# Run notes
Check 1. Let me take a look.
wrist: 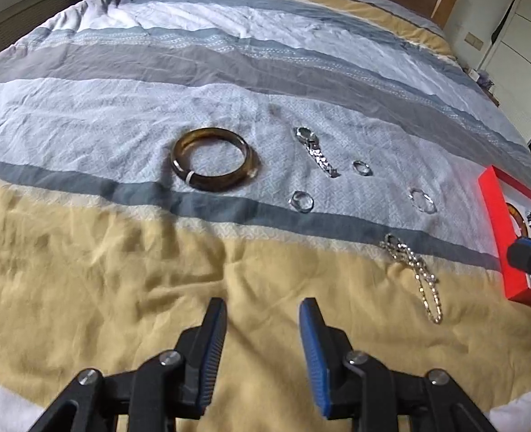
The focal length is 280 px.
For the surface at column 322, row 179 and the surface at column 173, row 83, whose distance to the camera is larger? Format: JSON {"estimate": "surface at column 173, row 83"}
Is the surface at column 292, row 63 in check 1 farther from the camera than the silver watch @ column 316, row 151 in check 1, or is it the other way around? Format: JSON {"estimate": "surface at column 292, row 63 in check 1"}
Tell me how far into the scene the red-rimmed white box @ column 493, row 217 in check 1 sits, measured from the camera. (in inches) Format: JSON {"estimate_in": 11.5}
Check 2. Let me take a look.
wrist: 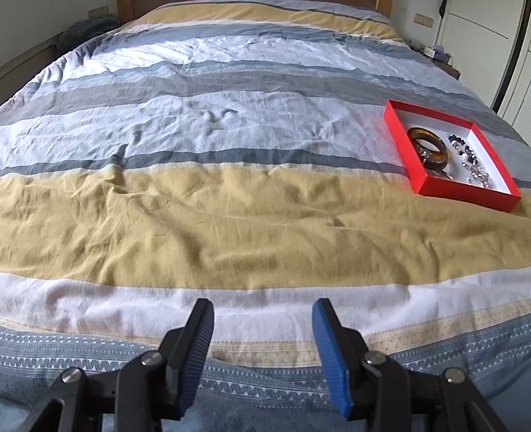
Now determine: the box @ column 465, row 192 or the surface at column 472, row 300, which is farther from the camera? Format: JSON {"estimate": "box @ column 465, row 192"}
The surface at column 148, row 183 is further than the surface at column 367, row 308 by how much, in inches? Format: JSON {"estimate_in": 3.6}
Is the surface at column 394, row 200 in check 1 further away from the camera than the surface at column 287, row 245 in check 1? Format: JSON {"estimate": true}
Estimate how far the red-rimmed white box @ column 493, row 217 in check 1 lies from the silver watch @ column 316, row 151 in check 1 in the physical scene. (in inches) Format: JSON {"estimate_in": 10.8}
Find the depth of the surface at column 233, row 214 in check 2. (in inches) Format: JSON {"estimate_in": 10.9}
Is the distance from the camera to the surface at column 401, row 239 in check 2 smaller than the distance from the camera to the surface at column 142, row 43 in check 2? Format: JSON {"estimate": true}
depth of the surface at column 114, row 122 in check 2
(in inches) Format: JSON {"estimate_in": 16.0}
